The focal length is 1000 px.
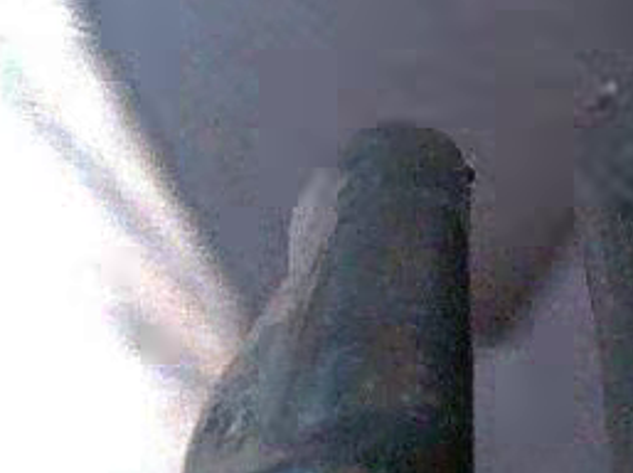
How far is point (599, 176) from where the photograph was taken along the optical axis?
0.266 feet

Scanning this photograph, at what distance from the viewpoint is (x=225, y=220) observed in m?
0.394

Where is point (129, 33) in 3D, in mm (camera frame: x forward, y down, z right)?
(447, -88, -79)

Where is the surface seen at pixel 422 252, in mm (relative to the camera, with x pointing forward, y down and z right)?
(68, 1, 7)

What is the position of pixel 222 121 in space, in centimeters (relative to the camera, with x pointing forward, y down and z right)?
(39.2, -4.4, -3.5)

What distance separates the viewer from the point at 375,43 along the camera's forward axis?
315 millimetres

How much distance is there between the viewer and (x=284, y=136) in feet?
1.183

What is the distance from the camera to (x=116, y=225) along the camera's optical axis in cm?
36.1

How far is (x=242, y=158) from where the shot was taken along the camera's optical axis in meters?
0.383

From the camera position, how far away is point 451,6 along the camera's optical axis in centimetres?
28.5

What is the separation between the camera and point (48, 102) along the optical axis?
0.399 m

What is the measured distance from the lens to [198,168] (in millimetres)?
407
